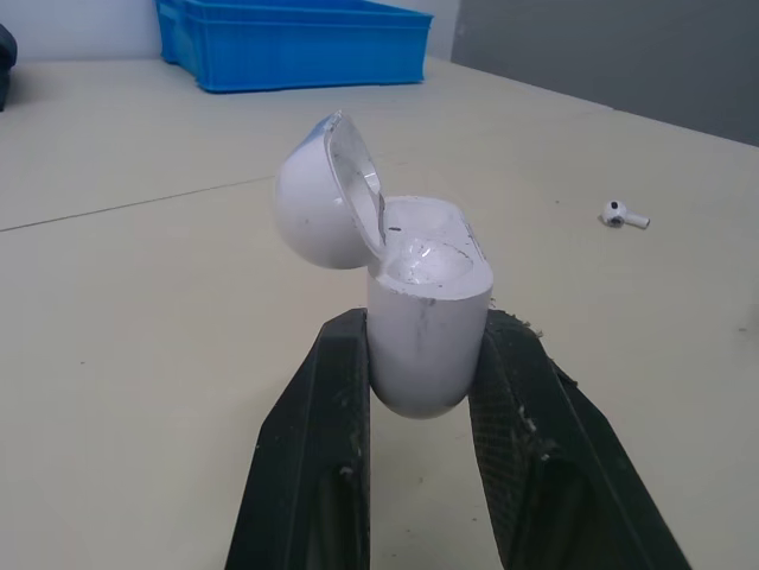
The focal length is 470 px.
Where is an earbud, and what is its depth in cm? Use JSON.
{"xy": [614, 216], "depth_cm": 30.1}
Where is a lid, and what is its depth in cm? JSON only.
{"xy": [327, 195], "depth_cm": 6.7}
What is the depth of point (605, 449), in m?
0.061
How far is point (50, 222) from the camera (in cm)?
24.4
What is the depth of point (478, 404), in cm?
7.9
